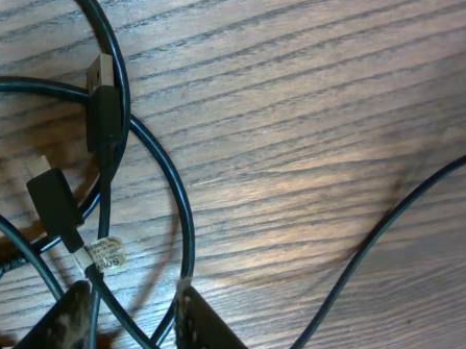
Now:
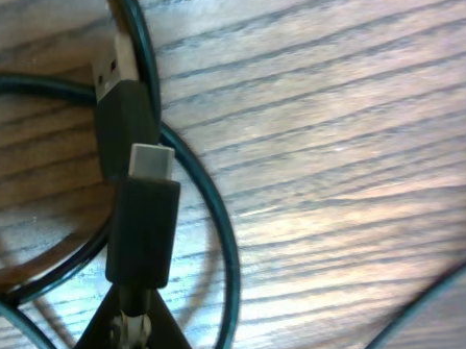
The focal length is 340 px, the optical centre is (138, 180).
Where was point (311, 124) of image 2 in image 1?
[241, 113]
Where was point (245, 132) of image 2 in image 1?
[191, 120]
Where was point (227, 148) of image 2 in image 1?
[179, 132]
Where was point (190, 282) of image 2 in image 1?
[157, 241]
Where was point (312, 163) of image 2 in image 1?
[245, 143]
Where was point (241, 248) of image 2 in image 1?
[195, 212]
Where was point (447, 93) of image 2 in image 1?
[340, 89]
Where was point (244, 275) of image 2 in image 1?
[200, 234]
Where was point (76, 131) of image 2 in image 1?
[66, 120]
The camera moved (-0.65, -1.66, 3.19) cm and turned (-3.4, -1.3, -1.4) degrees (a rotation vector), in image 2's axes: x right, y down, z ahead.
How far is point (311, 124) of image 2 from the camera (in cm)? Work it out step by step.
Match in image 1: (241, 113)
Lens distortion: small
Without the rotation = (241, 113) rotated by (3.4, 1.3, 1.4) degrees = (253, 94)
Disparity in x = 253 - 311 = -58 px
Pixels from centre = 253 - 138 = 115 px
Depth = (focal length · move right - pixels from centre · move ahead) / disparity = (340 · (-0.65) - 115 · 3.19) / (-58) = (-221 - 366.85) / (-58) = -587.85 / (-58) = 10.1 cm
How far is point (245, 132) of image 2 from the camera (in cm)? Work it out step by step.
Match in image 1: (191, 120)
Lens distortion: small
Without the rotation = (191, 120) rotated by (3.4, 1.3, 1.4) degrees = (201, 100)
Disparity in x = 201 - 245 = -44 px
Pixels from centre = 201 - 138 = 63 px
Depth = (focal length · move right - pixels from centre · move ahead) / disparity = (340 · (-0.65) - 63 · 3.19) / (-44) = (-221 - 200.97) / (-44) = -421.97 / (-44) = 9.6 cm
